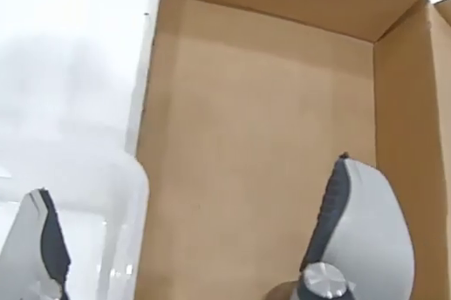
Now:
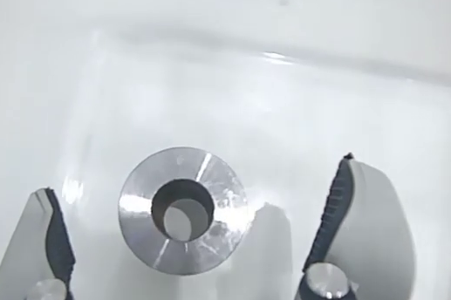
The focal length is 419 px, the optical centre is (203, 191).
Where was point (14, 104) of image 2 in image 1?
out of view
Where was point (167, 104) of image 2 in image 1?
out of view
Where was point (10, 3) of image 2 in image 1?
out of view
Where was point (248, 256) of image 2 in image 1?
out of view
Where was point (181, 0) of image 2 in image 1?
out of view
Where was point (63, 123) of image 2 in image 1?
out of view
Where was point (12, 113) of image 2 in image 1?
out of view
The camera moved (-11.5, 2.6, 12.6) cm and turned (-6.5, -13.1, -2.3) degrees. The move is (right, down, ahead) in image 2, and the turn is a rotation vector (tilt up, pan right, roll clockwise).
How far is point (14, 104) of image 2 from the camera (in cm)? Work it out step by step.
Same point in image 1: out of view, so can't triangulate
Depth ≈ 16.5 cm
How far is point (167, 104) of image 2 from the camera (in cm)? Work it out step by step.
Same point in image 1: out of view, so can't triangulate
Depth ≈ 18.0 cm
